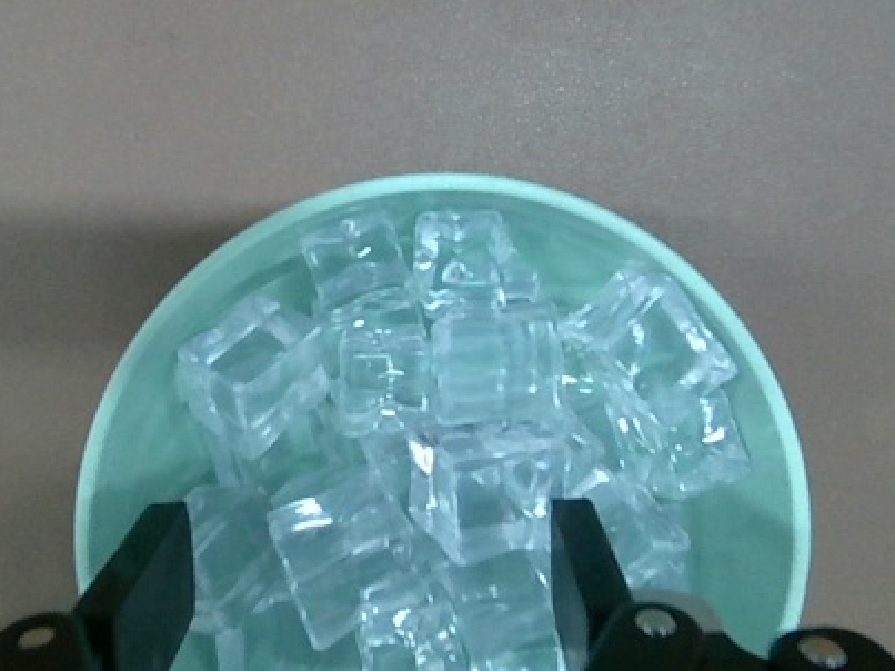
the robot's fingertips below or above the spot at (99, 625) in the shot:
above
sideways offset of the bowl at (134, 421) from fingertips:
left: 44mm
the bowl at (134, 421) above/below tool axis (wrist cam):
up: 23mm
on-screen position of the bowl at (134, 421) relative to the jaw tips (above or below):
above
